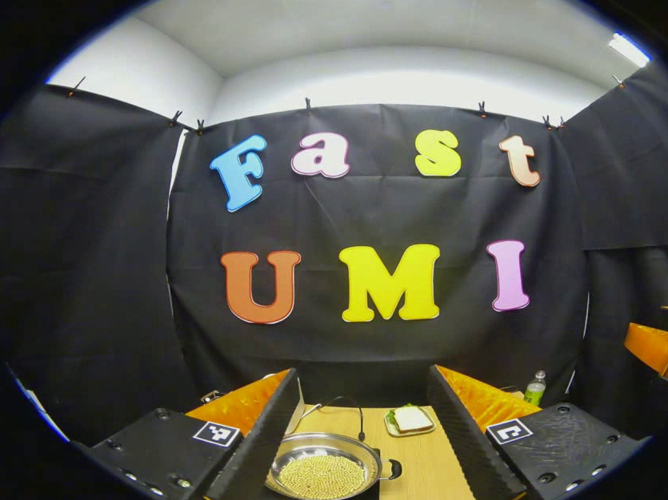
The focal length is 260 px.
What's the depth to the spot at (x=319, y=216)?
A) 90.2 centimetres
B) 140.9 centimetres
Answer: A) 90.2 centimetres
distance from camera to the spot at (x=446, y=185)?
A) 42.8 centimetres
B) 30.3 centimetres
C) 60.4 centimetres
D) 85.2 centimetres
Answer: D) 85.2 centimetres
Report the depth value at the spot at (x=248, y=140).
A) 96.9 centimetres
B) 67.1 centimetres
Answer: A) 96.9 centimetres
How far does the camera sit from the spot at (x=366, y=244)?
A) 184.5 centimetres
B) 127.1 centimetres
C) 60.3 centimetres
D) 87.5 centimetres
Answer: D) 87.5 centimetres
What distance separates the spot at (x=336, y=286) from the camera?
A) 86.7 centimetres
B) 9.9 centimetres
C) 20.4 centimetres
D) 42.1 centimetres
Answer: A) 86.7 centimetres
